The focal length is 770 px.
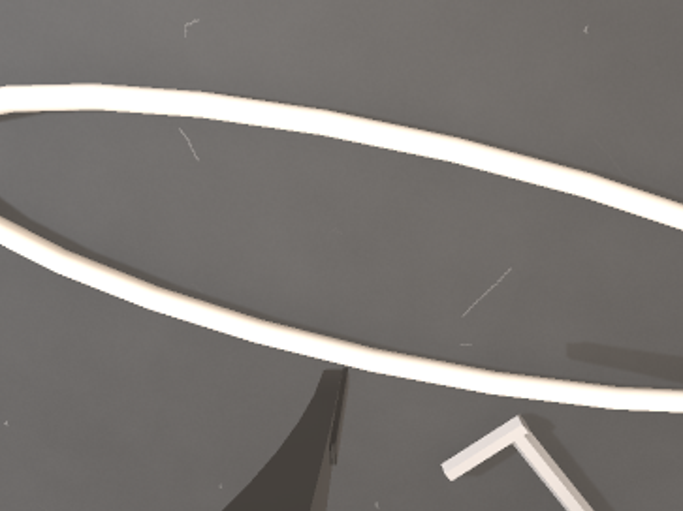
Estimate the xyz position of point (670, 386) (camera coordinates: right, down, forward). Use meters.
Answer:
(0.086, 0.034, 0.192)

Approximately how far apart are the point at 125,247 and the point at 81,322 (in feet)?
0.078

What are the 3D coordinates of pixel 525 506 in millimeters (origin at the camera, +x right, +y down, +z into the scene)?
(51, 69, 207)

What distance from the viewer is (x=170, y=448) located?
0.690 ft

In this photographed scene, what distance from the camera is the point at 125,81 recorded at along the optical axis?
0.180 metres

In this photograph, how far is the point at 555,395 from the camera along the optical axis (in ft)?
0.620

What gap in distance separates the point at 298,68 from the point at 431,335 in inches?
2.86

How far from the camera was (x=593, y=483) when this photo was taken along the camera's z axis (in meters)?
0.203

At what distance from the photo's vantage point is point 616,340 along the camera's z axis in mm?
189

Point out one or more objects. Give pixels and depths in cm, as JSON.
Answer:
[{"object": "hex key", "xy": [555, 483], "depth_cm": 19.8}]

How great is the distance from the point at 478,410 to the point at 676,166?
0.260 ft

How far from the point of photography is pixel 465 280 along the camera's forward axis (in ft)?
0.616

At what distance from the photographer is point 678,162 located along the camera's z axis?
174 millimetres

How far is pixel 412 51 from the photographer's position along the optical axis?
172 mm
